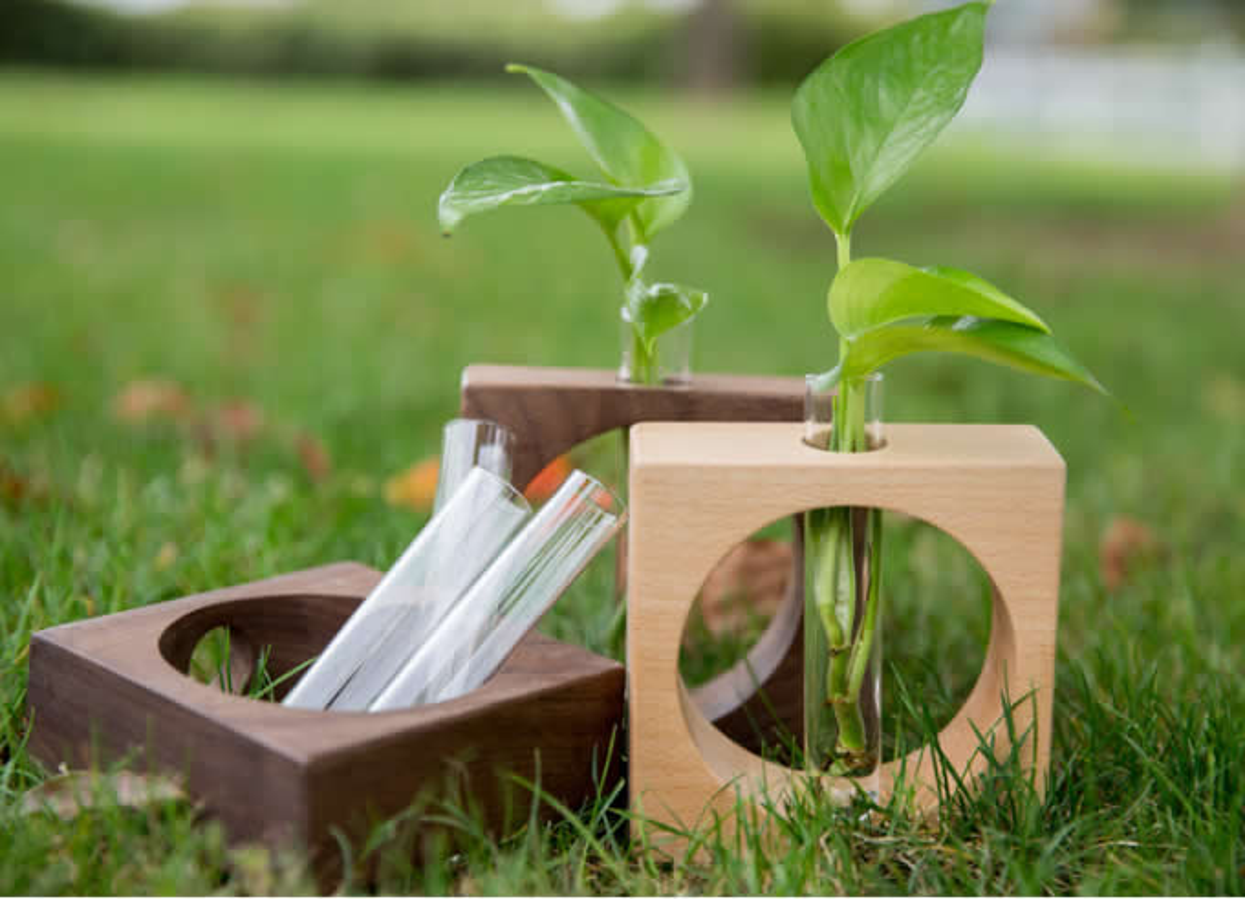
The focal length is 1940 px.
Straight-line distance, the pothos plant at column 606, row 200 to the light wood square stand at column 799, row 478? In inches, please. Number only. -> 3.7
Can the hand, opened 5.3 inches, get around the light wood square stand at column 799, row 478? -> Yes.
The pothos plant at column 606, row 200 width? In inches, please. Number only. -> 3.1
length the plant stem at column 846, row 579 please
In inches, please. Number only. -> 5.0
